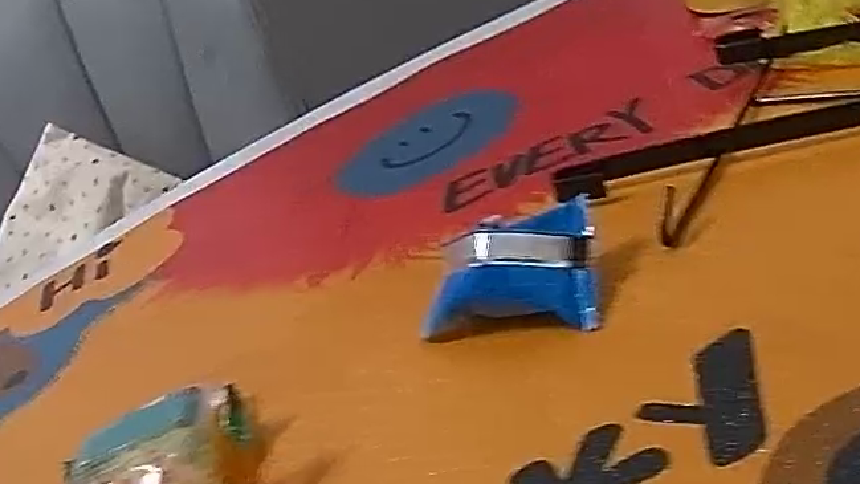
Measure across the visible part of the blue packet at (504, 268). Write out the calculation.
Actual size ≈ 4.7 cm
Edge pixels: (446, 272), (594, 264)
Size in the image = √((594 − 446)² + (272 − 264)²) = 148 px
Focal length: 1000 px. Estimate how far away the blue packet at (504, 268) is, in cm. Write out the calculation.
Depth = focal length × actual size ÷ size in the image = 1000 × 4.7 ÷ 148 = 31.8 cm
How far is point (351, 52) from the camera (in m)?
1.976
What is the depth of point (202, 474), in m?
0.268
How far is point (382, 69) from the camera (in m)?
2.005
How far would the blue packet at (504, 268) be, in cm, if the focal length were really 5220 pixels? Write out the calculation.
Depth = focal length × actual size ÷ size in the image = 5220 × 4.7 ÷ 148 = 165.8 cm
